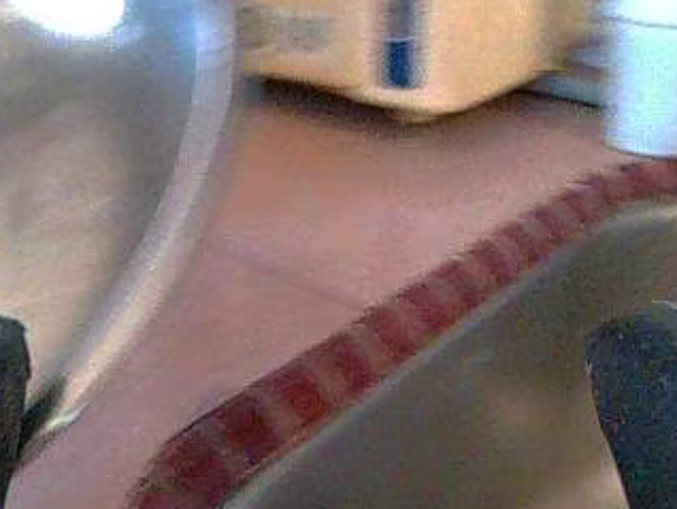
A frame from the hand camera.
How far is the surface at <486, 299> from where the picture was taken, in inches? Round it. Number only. 11
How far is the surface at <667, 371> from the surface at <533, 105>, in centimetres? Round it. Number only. 34
